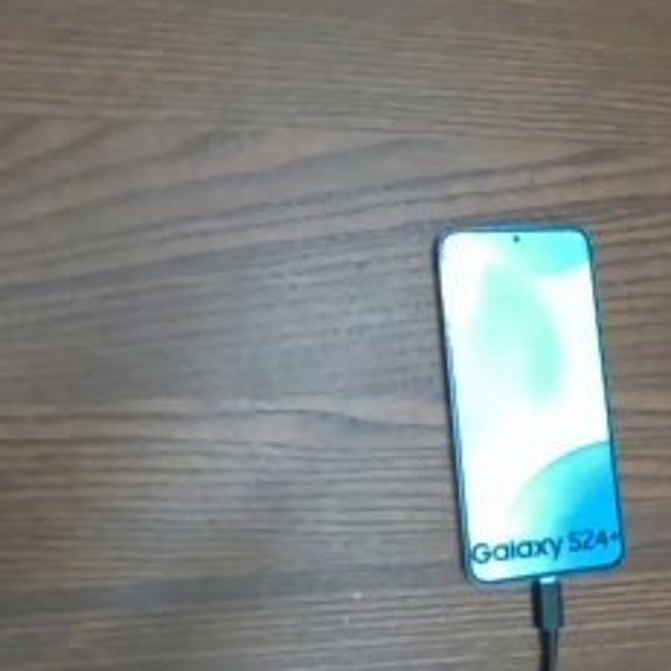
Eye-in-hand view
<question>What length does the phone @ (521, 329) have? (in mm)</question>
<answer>At full length, the phone @ (521, 329) measures close to 158 mm.</answer>
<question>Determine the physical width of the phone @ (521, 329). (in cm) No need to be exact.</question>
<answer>The width across the phone @ (521, 329) works out to 7 cm.</answer>
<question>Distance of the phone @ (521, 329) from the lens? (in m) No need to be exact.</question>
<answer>Relative to the camera, the phone @ (521, 329) sits at a depth of 0.43 m.</answer>
